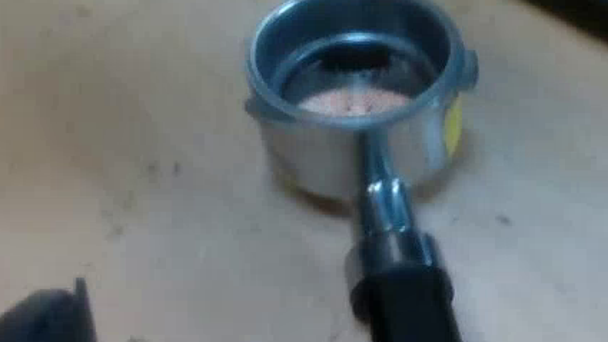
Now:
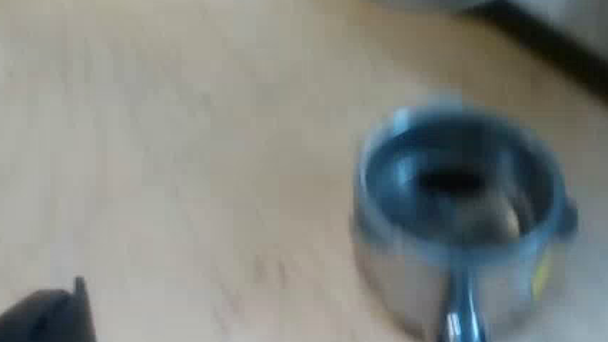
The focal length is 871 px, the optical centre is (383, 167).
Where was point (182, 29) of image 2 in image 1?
out of view
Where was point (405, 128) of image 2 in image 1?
[292, 3]
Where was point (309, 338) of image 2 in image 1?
[211, 228]
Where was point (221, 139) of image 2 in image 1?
[100, 45]
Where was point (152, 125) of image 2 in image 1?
[23, 37]
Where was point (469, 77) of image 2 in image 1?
out of view
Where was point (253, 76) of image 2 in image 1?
out of view
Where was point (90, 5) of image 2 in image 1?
out of view
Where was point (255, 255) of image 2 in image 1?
[146, 154]
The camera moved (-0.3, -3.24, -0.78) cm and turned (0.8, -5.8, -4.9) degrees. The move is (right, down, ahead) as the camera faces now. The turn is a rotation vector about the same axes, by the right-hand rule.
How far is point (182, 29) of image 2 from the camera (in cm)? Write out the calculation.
Match in image 1: out of view, so can't triangulate
Estimated depth ≈ 33.9 cm
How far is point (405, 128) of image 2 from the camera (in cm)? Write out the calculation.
Match in image 1: (292, 3)
Lens distortion: small
Corrected for the turn = (292, 3) rotated by (-0.8, 5.8, 4.9) degrees = (394, 13)
Parallax in y = 13 - 128 = -115 px
Pixels from centre = 13 - 167 = -154 px
Depth = (focal length * move down - pixels from centre * move ahead) / parallax = (871 * (-3.24) - (-154) * (-0.78)) / (-115) = (-2822.04 - 120.12) / (-115) = -2942.16 / (-115) = 25.6 cm
